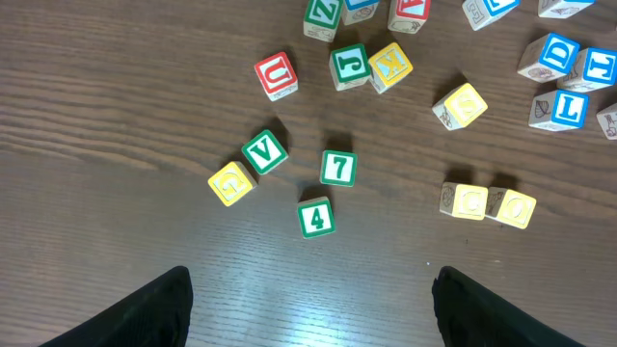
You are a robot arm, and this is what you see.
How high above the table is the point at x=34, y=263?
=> About 0.0 centimetres
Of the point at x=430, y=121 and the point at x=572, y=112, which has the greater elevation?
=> The point at x=572, y=112
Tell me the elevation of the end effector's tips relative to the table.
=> About 21.6 centimetres
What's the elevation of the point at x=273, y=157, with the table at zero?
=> About 3.0 centimetres
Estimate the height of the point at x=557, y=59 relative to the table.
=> About 3.0 centimetres
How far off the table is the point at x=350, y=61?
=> About 3.0 centimetres
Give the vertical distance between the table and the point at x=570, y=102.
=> About 3.0 centimetres
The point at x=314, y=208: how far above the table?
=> About 3.0 centimetres
